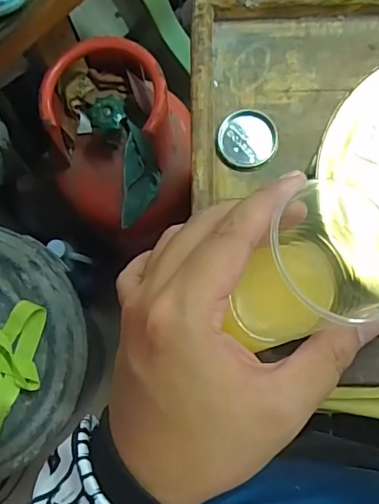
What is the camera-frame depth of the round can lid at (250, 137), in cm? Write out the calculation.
Opposite edges: (215, 141), (277, 141)
Actual size across the view ~ 6.2 cm
Size in the image = 277 - 215 = 62 px
Focal length ~ 490 px
Distance = focal length * actual size / size in the image = 490 * 6.2 / 62 = 49.0 cm
